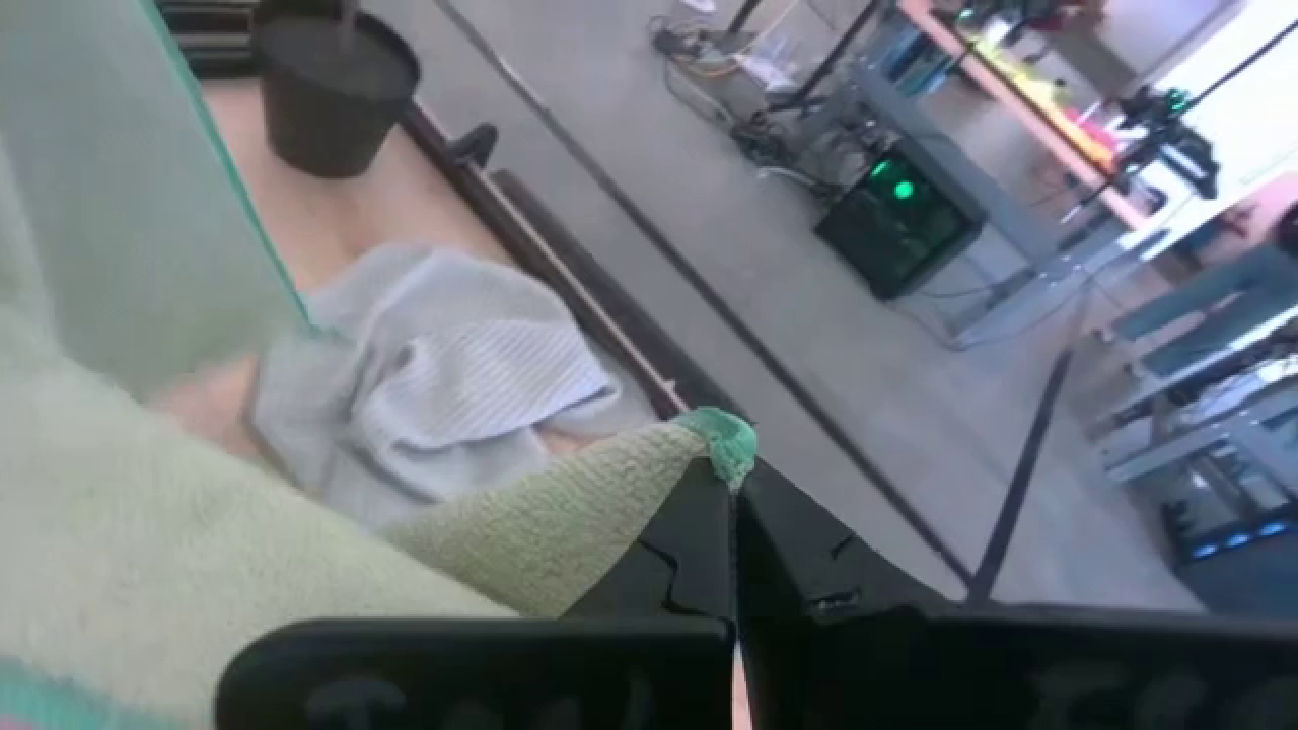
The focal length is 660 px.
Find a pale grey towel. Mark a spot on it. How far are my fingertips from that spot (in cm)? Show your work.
Where the fingertips would meet: pixel (715, 481), depth ≈ 10.9 cm
Pale grey towel: pixel (402, 398), depth ≈ 44.2 cm
Ahead = object depth - fingertip depth = 44.2 - 10.9 = 33.3 cm
Right of the fingertips ≈ -17.7 cm
Down from the fingertips ≈ 0.1 cm
Distance = √(ahead² + right² + down²) = √(33.3² + (-17.7)² + 0.1²) = 37.7 cm
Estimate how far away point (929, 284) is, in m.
2.919
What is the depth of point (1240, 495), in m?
2.661
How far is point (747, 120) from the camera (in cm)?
300.7
